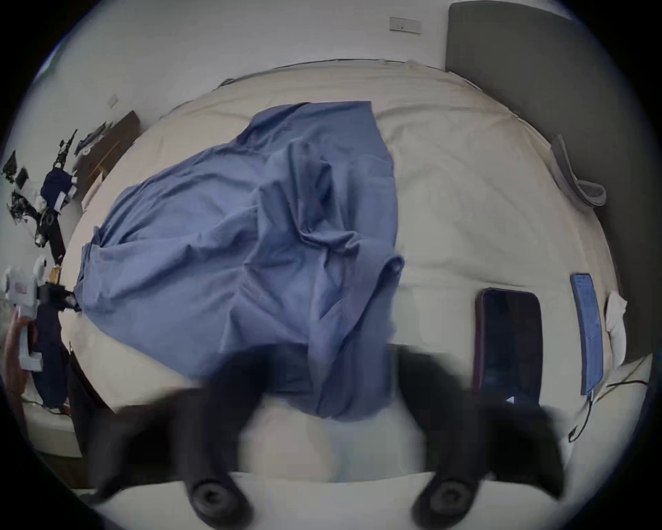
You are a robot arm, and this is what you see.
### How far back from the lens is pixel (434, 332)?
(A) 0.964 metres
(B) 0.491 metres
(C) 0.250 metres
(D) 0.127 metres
D

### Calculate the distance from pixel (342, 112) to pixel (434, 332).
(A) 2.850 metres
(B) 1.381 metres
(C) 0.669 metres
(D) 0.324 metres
D

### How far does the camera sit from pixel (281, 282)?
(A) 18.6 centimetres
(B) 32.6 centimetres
A

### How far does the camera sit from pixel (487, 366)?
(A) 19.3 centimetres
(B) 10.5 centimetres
B

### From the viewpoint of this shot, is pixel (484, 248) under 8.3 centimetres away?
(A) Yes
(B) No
B

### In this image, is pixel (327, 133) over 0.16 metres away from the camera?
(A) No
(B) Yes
B

